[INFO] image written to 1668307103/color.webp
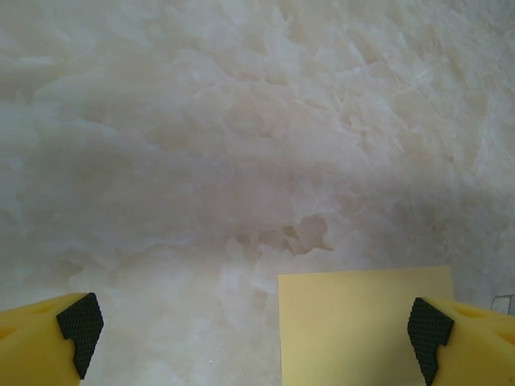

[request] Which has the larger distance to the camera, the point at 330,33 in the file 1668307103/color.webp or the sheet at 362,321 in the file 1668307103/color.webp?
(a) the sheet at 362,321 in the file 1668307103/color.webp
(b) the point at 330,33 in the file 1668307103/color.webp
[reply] b
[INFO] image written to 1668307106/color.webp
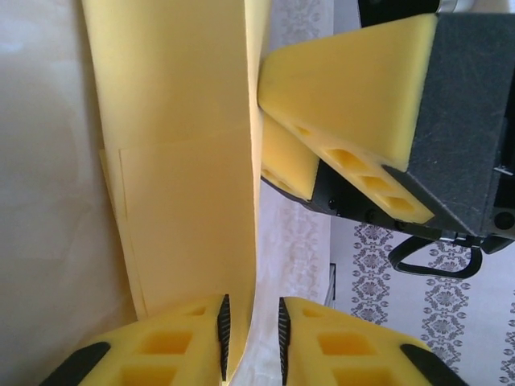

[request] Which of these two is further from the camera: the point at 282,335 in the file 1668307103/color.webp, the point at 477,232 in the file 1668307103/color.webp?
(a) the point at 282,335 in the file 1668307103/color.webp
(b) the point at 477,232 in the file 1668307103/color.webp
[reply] b
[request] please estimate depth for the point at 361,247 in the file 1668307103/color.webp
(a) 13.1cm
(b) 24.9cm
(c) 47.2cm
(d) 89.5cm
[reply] b
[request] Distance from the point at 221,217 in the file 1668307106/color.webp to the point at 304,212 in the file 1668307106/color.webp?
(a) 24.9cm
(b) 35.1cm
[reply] a
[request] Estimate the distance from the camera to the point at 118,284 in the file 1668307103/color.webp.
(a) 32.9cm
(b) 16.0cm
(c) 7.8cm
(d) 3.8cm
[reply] b
